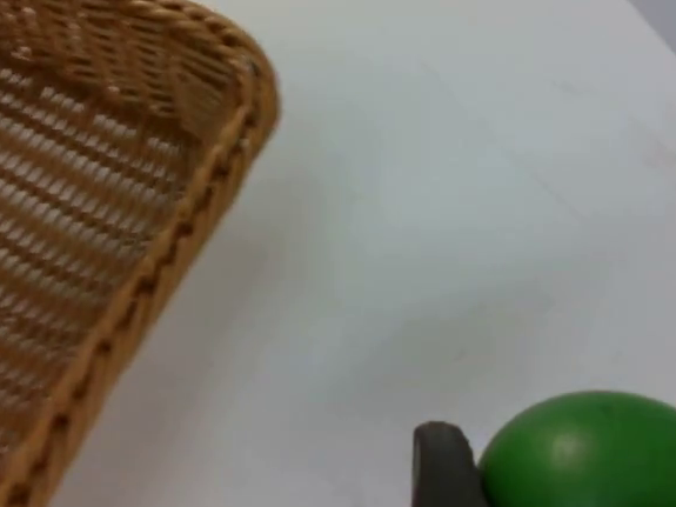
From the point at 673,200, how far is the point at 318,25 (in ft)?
0.90

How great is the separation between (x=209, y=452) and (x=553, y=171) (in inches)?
11.31

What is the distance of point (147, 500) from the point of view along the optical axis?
1.277 ft

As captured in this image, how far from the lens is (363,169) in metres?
0.48

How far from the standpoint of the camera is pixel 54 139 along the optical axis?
1.375ft

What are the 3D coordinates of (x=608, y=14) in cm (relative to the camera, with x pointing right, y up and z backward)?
(20.0, 17.6, -54.6)

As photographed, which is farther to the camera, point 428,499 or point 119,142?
point 119,142

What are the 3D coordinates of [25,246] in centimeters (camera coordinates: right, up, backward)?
(-17.0, 0.4, -39.0)

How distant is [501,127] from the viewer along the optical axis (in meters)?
0.50

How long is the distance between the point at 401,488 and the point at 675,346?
191mm

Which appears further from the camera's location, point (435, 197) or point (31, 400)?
point (435, 197)

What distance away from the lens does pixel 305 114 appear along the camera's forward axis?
0.50 m

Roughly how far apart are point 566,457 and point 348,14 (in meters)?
0.47

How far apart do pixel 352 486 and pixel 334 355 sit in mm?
76

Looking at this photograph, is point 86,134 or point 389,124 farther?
point 389,124

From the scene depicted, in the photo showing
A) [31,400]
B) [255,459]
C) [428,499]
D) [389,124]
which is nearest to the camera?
[428,499]

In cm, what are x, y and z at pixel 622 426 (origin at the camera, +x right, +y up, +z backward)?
(4.4, -2.7, -11.1)

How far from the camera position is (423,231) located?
0.46 metres

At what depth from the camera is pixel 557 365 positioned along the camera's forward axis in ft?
1.42

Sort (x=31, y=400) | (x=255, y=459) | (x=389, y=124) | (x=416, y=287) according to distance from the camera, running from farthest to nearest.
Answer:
(x=389, y=124) → (x=416, y=287) → (x=255, y=459) → (x=31, y=400)

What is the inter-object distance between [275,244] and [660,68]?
0.31 metres

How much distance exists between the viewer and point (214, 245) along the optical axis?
0.45 metres

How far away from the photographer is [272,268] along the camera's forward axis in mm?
448
